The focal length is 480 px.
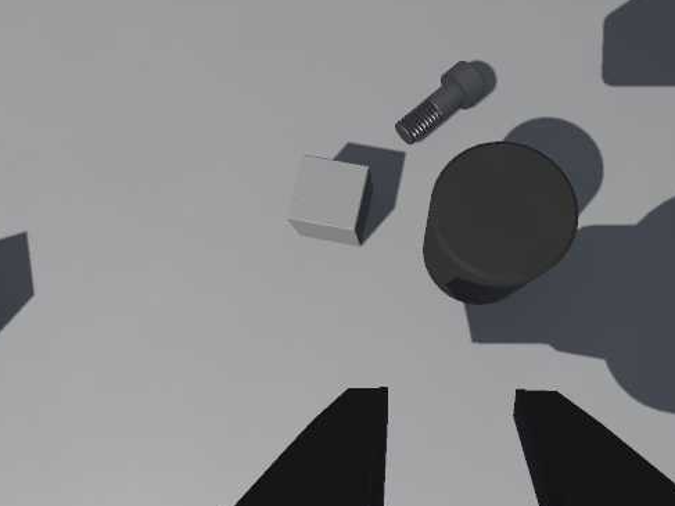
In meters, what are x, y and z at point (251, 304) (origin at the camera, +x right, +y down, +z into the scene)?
(-0.029, 0.018, 0.173)

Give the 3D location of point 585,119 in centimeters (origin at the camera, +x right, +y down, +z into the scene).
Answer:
(9.4, -5.1, 17.1)

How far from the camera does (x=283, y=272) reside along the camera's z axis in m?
0.174

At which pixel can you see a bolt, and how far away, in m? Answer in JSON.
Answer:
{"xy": [451, 96], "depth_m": 0.167}

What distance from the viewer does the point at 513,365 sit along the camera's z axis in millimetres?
156

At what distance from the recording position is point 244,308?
173 mm

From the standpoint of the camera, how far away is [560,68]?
17.7 cm

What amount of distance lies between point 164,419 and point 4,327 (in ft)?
0.218

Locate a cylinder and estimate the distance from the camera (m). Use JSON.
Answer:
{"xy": [496, 222], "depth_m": 0.117}

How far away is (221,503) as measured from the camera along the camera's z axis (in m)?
0.160

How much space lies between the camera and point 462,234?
11.8cm

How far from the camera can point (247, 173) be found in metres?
0.184

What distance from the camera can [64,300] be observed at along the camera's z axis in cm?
18.3

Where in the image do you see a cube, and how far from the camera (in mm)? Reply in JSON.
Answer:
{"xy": [331, 200], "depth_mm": 154}
